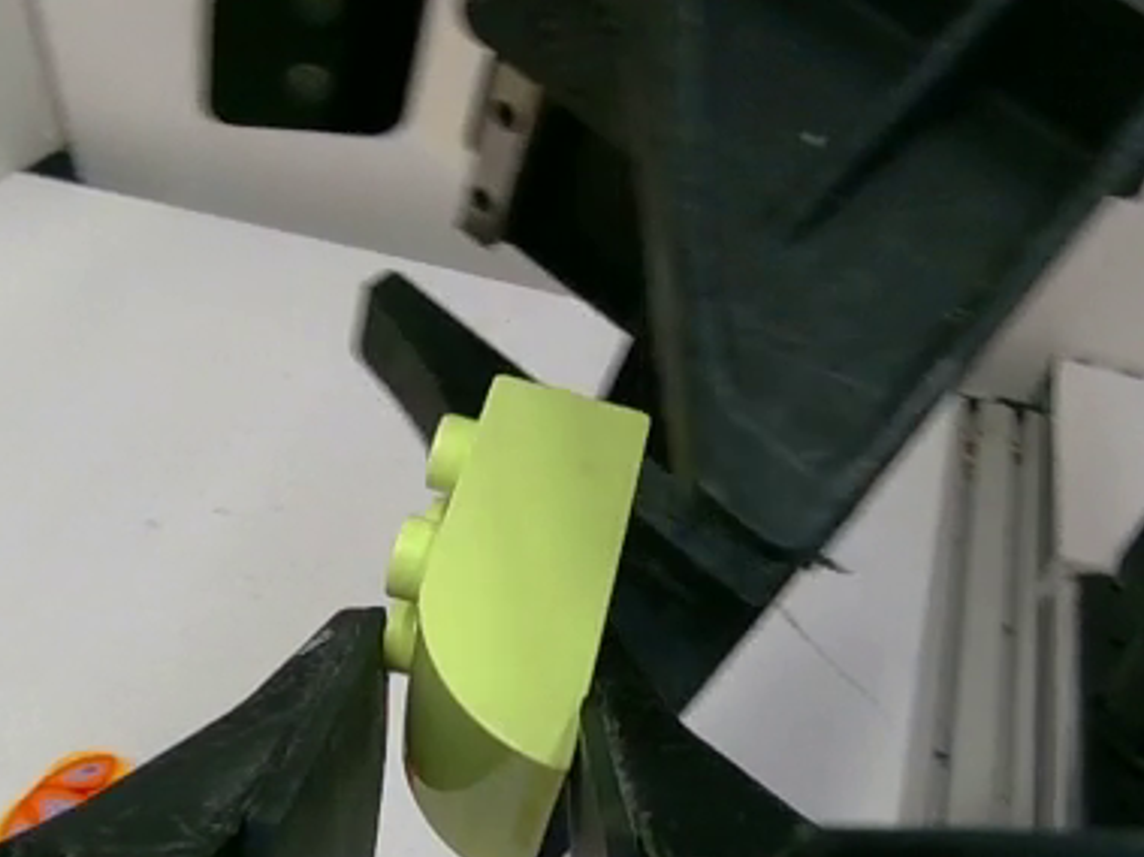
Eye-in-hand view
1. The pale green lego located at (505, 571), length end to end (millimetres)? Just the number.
52
